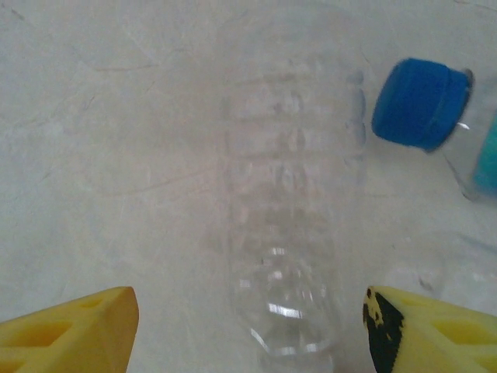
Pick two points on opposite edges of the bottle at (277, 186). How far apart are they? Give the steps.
Actual size ≈ 6.7 cm
Endpoints: (223, 186), (359, 186)
Size in the image = 359 − 223 = 136 px
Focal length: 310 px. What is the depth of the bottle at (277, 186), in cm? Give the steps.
Distance from the camera = focal length × actual size / size in the image = 310 × 6.7 / 136 = 15.3 cm
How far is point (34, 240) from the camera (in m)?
0.173
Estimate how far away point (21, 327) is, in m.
0.068
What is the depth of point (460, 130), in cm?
13.8
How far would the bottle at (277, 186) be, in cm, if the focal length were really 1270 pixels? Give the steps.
Distance from the camera = focal length × actual size / size in the image = 1270 × 6.7 / 136 = 62.6 cm
